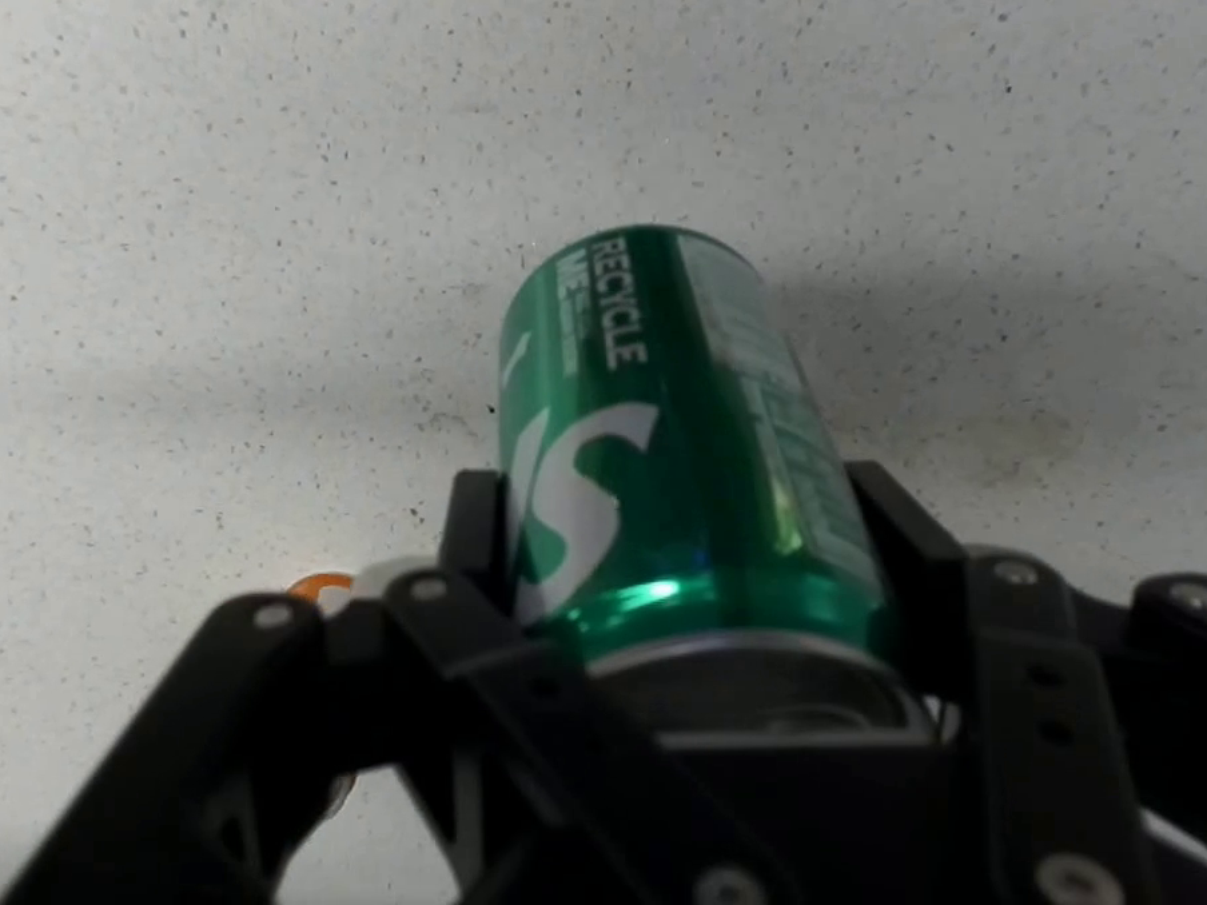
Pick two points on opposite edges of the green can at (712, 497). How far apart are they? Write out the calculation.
Actual span ≈ 4.9 cm
Endpoints: (510, 557), (840, 460)
Span in the image = √((840 − 510)² + (557 − 460)²) = 344 px
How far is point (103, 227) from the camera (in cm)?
39.4
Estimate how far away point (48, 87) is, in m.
0.372
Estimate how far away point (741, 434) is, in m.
0.134
